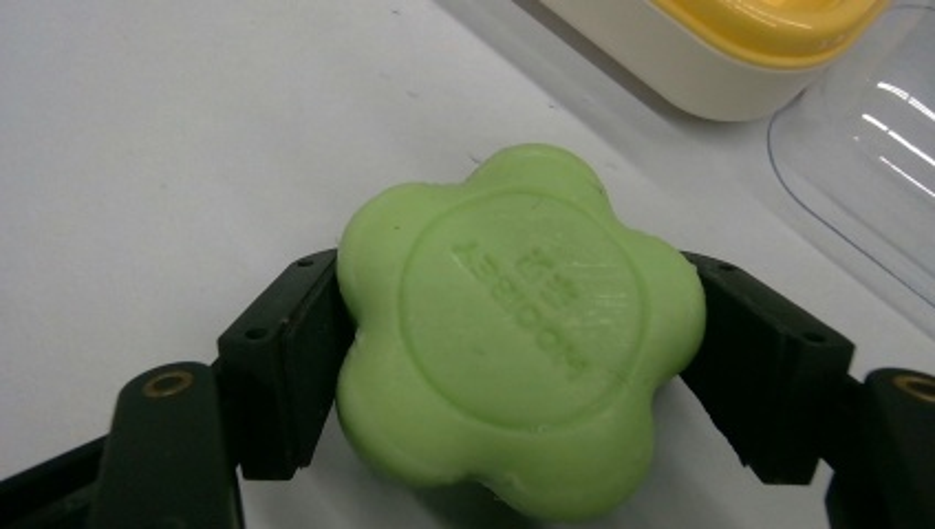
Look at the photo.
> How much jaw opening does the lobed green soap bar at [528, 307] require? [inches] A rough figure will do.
About 2in.
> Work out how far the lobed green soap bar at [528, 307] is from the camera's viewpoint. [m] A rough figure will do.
Roughly 0.06m from the viewpoint.
